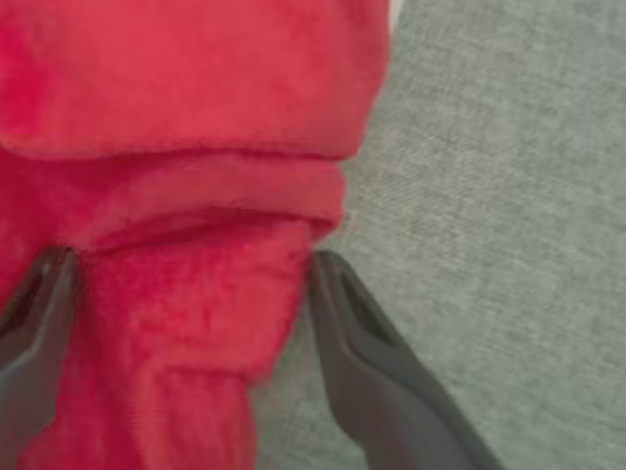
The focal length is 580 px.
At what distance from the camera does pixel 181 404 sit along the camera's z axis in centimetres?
9.3

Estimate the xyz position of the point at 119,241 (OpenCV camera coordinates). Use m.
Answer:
(-0.034, 0.001, 0.098)

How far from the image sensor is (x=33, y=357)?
2.93 inches

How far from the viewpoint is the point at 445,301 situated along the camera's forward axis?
11.4cm

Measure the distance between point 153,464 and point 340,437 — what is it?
0.033m

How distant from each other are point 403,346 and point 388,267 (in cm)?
2.7

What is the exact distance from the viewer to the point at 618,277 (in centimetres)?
12.1

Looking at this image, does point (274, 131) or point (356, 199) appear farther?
point (356, 199)

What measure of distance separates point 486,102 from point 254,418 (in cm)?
7.6

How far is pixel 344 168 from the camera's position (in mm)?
116

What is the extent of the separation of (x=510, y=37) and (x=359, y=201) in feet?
0.159

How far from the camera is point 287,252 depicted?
0.337ft

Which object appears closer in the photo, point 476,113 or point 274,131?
point 274,131

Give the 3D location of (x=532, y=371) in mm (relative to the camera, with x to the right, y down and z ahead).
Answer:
(37, 24, 114)

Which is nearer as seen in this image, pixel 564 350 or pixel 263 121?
pixel 263 121

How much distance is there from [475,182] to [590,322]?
32 millimetres

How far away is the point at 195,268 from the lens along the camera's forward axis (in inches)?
3.89

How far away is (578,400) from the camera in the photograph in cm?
11.4

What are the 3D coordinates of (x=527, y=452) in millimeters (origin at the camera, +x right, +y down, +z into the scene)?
(35, 37, 110)

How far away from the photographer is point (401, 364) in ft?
0.273

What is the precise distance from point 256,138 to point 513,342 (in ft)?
0.195
